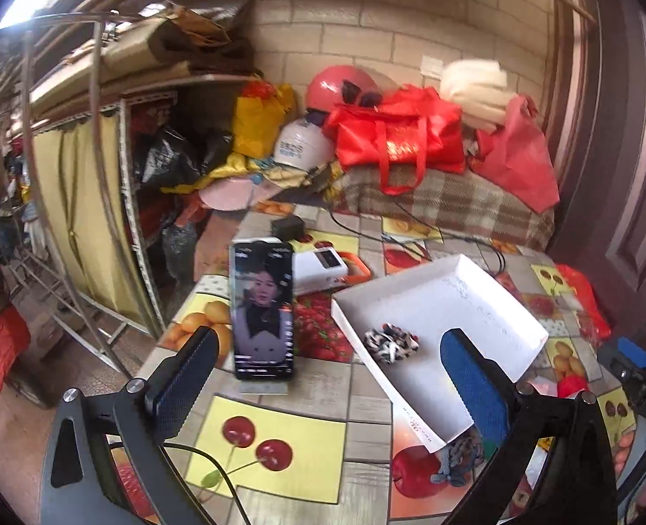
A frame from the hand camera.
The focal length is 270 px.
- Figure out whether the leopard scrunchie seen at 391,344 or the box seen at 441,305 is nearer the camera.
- the leopard scrunchie
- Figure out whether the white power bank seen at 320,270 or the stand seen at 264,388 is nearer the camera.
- the stand
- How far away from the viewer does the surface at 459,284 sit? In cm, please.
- approx. 47.9 centimetres
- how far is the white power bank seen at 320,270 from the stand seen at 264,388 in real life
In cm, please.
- approx. 20.9 centimetres
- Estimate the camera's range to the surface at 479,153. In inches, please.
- approx. 28.8 inches
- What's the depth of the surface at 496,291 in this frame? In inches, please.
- approx. 16.9 inches
